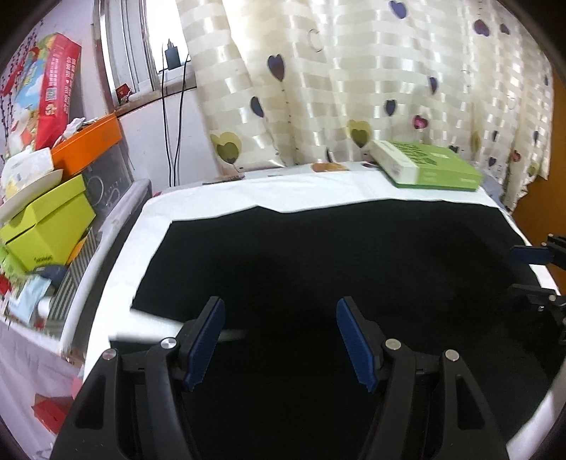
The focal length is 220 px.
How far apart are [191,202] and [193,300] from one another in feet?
0.66

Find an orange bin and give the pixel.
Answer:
(88,145)

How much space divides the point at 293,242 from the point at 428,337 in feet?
0.58

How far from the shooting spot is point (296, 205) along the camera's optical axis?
12.51 inches

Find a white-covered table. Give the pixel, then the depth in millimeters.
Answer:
(283,187), 356 millimeters

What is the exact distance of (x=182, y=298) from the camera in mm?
210

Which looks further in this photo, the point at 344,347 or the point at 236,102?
the point at 236,102

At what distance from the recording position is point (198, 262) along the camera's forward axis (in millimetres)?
244

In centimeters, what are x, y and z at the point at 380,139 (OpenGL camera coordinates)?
(24.4, 25.1, -44.3)

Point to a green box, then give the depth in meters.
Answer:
[428, 170], 0.305 meters

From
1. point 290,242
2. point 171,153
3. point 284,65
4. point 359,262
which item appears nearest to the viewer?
point 359,262

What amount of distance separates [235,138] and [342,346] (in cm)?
37.2

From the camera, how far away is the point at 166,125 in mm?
417

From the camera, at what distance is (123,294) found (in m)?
0.22

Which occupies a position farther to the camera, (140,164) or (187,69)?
(140,164)

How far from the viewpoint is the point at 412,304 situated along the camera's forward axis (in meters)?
0.17

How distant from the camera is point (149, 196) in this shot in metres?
0.52

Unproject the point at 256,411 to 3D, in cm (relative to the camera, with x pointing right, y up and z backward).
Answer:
(-1.8, -12.9, -13.0)

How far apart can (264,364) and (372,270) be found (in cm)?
13.6

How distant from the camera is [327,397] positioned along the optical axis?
13.4 cm
